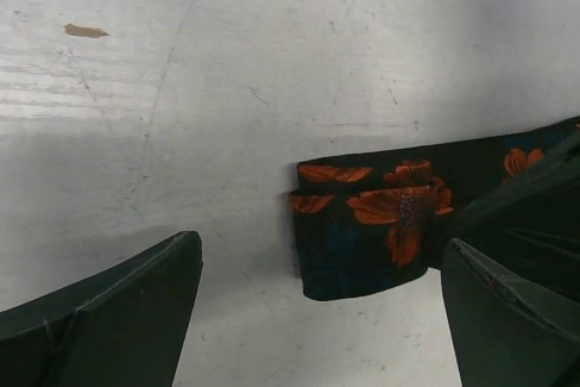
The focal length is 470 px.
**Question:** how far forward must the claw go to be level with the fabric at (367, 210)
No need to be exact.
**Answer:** 3cm

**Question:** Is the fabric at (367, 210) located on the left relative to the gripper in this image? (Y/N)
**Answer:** N

